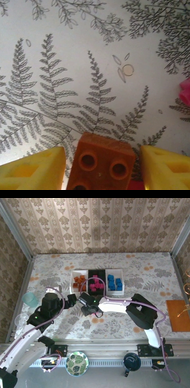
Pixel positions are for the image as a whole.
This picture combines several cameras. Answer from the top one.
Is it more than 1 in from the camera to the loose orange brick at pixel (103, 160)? yes
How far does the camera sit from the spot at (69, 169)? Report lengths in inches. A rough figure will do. approx. 4 in
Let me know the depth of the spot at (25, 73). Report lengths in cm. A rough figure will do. approx. 10 cm
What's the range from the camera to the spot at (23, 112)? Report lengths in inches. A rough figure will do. approx. 4 in
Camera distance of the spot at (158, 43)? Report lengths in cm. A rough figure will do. approx. 10 cm
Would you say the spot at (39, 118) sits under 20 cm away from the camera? yes
